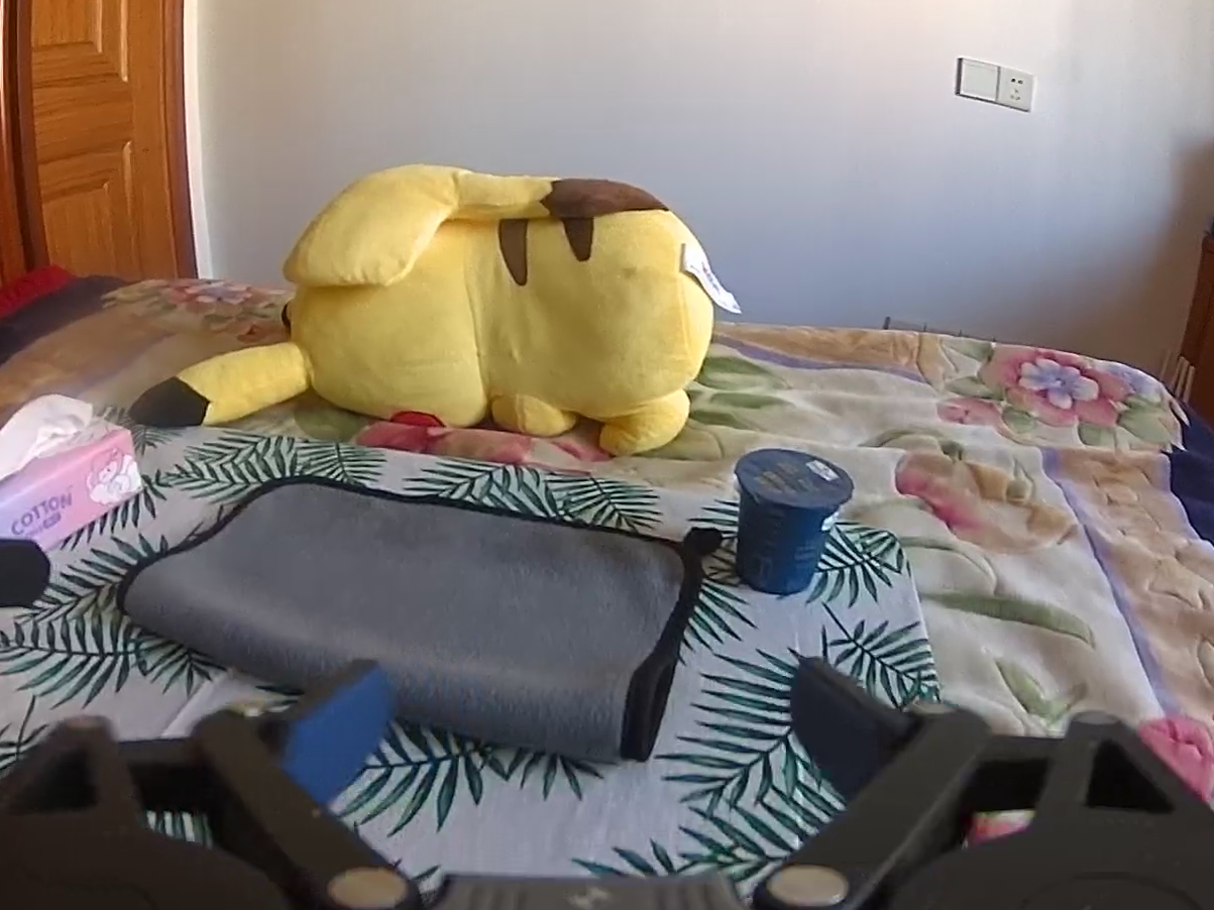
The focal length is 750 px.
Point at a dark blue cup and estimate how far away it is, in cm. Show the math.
Location: (792, 494)
Endpoints: (794, 451), (794, 592)
Size in the image = 592 - 451 = 141 px
Physical size: about 8.1 cm
Distance = focal length * physical size / size in the image = 750 * 8.1 / 141 = 43.1 cm
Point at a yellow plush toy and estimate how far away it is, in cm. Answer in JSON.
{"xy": [450, 295], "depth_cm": 59.3}
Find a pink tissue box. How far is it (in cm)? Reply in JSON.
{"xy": [64, 490], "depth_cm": 40.4}
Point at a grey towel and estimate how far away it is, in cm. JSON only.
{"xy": [524, 632], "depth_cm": 36.0}
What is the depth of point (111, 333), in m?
0.744
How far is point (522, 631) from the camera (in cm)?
36.0
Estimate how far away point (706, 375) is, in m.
0.739
